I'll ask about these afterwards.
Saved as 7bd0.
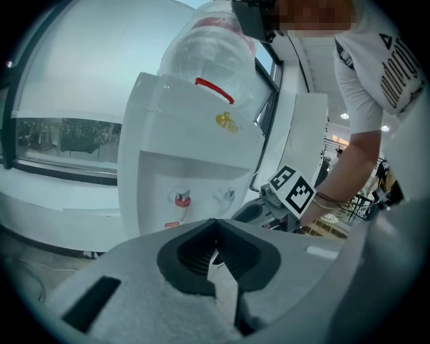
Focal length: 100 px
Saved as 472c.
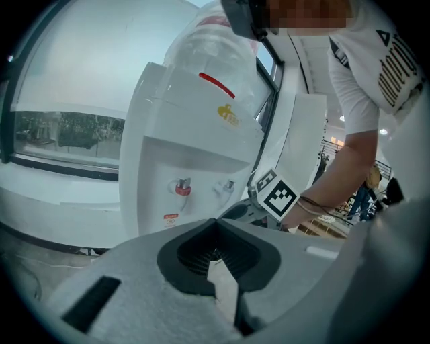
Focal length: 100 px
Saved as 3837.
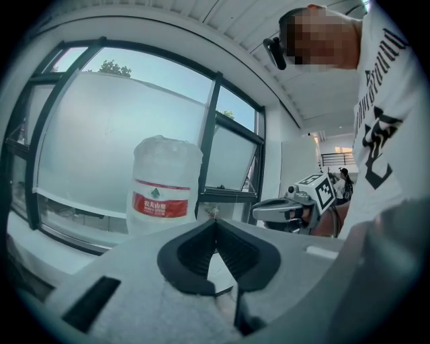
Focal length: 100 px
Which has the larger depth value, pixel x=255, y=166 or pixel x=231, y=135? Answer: Pixel x=255, y=166 is deeper.
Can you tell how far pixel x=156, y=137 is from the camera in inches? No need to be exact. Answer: Its depth is about 12 in.
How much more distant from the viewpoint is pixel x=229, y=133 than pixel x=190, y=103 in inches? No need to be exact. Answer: 11 in behind.
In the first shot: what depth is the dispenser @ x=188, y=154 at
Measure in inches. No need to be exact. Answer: Estimated at 6 in.
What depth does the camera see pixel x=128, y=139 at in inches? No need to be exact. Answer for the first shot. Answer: 4 in from the camera.
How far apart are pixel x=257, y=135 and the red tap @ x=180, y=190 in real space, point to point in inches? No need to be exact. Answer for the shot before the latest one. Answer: I'd say 9 in.
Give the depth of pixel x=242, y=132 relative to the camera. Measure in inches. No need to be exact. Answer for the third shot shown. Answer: About 48 in.
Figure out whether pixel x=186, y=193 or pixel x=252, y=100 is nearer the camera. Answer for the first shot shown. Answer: Pixel x=186, y=193, I think.
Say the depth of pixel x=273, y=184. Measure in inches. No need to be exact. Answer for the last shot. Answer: About 46 in from the camera.
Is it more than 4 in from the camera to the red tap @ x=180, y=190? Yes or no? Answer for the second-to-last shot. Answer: Yes
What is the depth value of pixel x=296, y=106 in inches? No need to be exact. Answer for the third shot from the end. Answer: 39 in, roughly.
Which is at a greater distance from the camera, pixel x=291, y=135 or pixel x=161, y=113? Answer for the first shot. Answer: That's pixel x=291, y=135.
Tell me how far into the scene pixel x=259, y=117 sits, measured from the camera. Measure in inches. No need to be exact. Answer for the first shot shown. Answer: 53 in, roughly.
